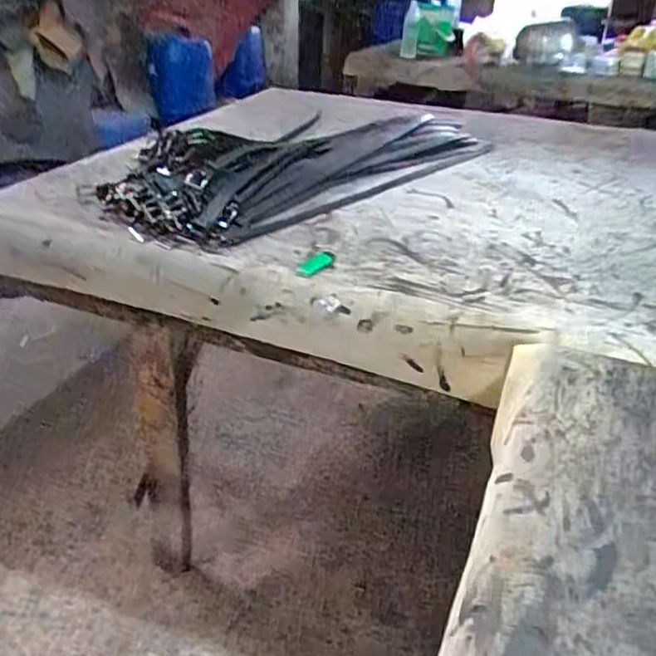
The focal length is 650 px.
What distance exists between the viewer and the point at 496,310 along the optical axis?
860 millimetres

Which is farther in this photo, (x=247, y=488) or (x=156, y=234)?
(x=247, y=488)

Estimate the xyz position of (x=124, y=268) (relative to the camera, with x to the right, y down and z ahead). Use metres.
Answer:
(-0.300, -0.088, 0.964)

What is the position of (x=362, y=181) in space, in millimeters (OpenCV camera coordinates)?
(65, -275, 1222)

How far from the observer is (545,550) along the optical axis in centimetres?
50.5

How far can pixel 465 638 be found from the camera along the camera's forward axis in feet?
1.49

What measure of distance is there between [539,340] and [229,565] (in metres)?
0.94

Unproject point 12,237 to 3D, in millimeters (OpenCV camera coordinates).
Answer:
(-487, -141, 1008)

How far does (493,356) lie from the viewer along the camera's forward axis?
823 mm

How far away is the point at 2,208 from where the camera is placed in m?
1.06

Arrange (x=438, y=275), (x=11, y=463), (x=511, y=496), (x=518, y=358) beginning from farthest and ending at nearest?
1. (x=11, y=463)
2. (x=438, y=275)
3. (x=518, y=358)
4. (x=511, y=496)

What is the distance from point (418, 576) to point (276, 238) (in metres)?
0.90

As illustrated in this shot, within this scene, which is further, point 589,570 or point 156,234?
point 156,234

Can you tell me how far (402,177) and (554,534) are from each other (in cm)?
97.4

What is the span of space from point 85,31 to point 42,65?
0.21 m

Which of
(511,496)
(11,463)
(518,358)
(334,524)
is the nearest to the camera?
(511,496)

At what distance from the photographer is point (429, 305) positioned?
0.86 metres

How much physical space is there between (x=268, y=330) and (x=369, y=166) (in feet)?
1.45

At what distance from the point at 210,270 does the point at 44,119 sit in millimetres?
1815

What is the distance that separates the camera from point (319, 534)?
1579 millimetres

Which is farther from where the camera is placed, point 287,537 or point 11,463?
point 11,463

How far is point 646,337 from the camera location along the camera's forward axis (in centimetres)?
79.8

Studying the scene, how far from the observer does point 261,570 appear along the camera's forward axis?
1.46m
